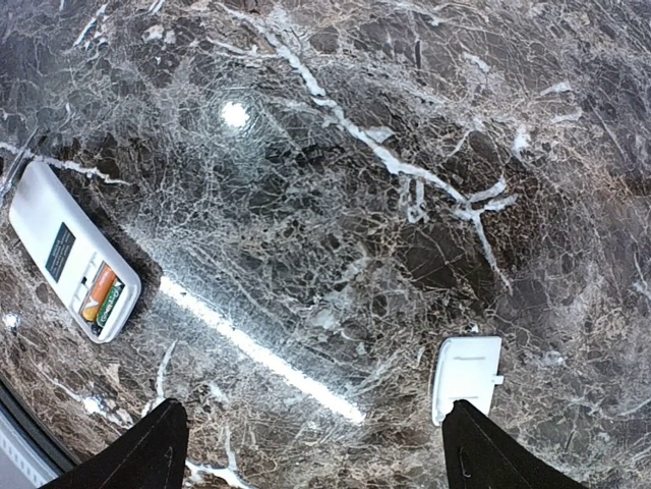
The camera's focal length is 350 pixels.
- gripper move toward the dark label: left: 0.15 metres, up: 0.01 metres and forward: 0.10 metres
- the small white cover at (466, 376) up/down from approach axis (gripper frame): down: 0.04 metres
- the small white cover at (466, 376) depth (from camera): 0.16 metres
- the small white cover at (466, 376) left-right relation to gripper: right
